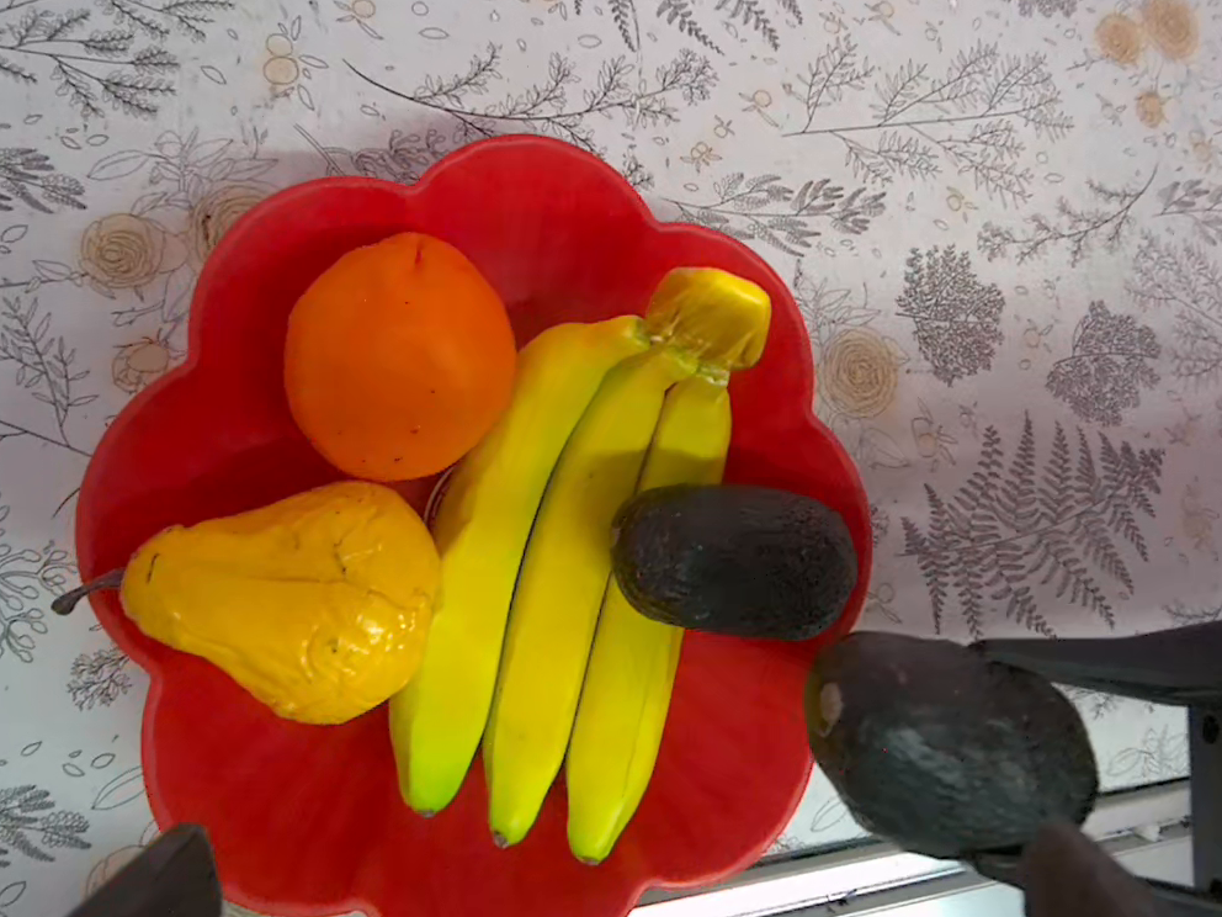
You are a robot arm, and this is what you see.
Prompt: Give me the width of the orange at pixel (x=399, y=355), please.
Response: roughly 7.2 cm

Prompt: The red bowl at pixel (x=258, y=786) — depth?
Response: 24.1 cm, roughly.

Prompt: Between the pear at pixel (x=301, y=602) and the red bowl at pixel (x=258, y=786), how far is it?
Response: About 5.5 cm, straight-line.

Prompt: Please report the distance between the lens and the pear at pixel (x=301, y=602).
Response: Around 23.3 cm.

